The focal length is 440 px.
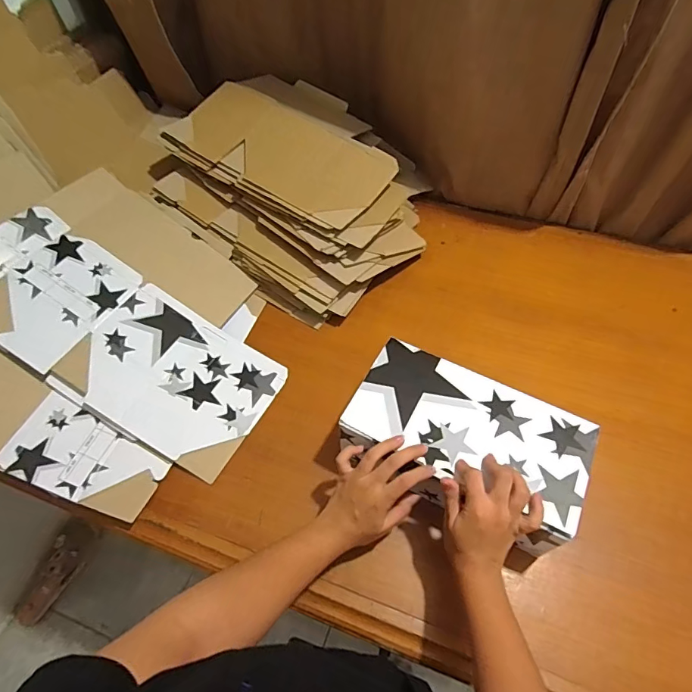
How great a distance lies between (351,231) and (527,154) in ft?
1.101

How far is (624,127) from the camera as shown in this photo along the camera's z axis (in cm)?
67.9

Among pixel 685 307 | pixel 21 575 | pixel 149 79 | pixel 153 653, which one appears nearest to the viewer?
pixel 153 653

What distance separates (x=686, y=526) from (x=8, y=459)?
86.7 cm

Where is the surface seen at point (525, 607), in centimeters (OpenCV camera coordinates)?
(20.7, 30.2, 51.0)

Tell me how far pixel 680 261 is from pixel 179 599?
0.921 metres

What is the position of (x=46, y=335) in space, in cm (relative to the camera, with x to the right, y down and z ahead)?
(-42.4, -1.6, 62.5)

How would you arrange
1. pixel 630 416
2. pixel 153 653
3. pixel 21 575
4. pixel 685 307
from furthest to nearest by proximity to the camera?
1. pixel 21 575
2. pixel 685 307
3. pixel 630 416
4. pixel 153 653

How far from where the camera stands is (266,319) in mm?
752

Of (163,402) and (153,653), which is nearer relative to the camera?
(153,653)

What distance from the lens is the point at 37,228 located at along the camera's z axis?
669 millimetres

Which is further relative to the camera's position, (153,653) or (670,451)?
(670,451)

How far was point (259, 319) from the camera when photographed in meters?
0.753

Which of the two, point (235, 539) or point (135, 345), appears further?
point (135, 345)

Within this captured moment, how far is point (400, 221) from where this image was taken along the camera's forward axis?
0.772 m

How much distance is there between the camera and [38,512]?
1.079 m

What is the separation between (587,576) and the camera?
52.4cm

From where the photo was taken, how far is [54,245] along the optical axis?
2.236 feet

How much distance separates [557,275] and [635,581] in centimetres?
48.5

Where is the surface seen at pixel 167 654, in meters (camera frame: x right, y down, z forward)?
(-0.118, 0.204, 0.293)

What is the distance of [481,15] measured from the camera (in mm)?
612

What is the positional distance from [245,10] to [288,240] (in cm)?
46.8

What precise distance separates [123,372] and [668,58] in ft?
2.853
